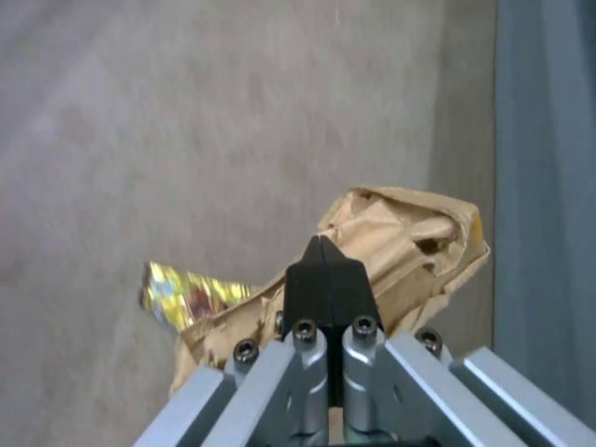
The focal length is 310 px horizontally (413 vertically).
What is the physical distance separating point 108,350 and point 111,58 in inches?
21.89

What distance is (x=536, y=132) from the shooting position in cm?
43.9

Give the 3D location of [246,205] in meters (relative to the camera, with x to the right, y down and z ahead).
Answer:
(-0.095, -0.020, 0.566)

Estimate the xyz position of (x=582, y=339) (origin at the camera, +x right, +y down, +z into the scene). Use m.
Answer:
(0.262, 0.082, 0.277)

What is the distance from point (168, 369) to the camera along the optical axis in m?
0.45

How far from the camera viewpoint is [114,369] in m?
0.45

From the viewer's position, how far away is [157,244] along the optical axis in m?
0.53

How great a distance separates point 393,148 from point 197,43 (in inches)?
20.54

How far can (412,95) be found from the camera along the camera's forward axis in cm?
70.2

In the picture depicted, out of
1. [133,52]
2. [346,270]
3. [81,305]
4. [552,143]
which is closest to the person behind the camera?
[346,270]

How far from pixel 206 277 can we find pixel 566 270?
1.553 feet

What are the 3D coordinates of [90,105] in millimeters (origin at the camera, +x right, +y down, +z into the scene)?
(-460, -191, 671)

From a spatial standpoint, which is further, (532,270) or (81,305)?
(81,305)

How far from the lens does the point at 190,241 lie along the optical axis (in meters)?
0.53

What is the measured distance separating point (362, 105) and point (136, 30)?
1.980ft

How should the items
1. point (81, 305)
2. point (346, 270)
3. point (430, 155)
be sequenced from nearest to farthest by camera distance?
point (346, 270) < point (81, 305) < point (430, 155)

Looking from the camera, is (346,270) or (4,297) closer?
(346,270)

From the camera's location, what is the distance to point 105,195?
571 millimetres

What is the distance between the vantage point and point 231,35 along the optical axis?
783mm

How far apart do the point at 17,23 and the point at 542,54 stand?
3.854ft

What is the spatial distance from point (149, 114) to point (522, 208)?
2.297ft

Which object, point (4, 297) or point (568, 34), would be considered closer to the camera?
point (568, 34)

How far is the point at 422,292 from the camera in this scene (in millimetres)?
142
